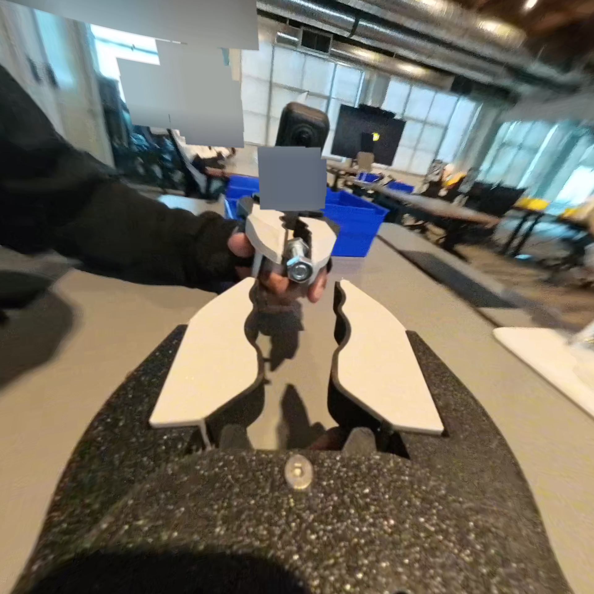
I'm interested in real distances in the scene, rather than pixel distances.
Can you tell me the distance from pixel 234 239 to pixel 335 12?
5828mm

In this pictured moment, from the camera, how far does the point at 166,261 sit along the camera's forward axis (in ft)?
1.022

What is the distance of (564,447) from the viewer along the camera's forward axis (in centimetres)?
21.2

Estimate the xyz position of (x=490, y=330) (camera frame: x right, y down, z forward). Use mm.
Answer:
(279, 48, 360)

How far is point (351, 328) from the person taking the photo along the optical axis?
0.090 metres

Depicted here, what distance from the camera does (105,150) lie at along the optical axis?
3.378m

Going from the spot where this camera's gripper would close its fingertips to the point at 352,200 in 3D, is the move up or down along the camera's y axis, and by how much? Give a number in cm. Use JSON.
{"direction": "up", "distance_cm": 21.8}

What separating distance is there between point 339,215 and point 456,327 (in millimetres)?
264

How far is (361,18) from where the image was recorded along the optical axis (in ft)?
13.151

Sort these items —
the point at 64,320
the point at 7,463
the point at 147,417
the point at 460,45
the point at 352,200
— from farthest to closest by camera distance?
the point at 460,45
the point at 352,200
the point at 64,320
the point at 7,463
the point at 147,417

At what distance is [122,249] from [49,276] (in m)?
0.091

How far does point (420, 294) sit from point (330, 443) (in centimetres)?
32.6

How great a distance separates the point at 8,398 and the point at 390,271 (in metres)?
0.512

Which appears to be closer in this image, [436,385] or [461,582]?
[461,582]

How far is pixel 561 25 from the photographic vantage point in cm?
374.3

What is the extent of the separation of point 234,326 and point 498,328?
0.415 m

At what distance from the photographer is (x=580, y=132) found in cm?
464.5

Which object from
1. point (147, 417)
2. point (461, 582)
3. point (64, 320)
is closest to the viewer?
point (461, 582)

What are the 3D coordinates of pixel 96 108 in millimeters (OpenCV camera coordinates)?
(-2510, -2363, 3118)

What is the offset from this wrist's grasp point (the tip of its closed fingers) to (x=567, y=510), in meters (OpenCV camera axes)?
(0.185, 0.156, 0.027)

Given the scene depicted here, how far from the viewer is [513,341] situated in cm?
33.8

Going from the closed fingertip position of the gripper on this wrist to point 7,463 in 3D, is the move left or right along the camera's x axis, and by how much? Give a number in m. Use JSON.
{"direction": "left", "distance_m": 0.167}

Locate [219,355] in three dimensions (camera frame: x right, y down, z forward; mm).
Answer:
(-24, 18, 78)

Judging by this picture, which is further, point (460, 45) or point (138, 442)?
point (460, 45)

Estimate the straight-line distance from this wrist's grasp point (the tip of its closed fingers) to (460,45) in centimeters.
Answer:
653.5

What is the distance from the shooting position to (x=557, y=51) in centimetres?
411.6

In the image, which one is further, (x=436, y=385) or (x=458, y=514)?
(x=436, y=385)
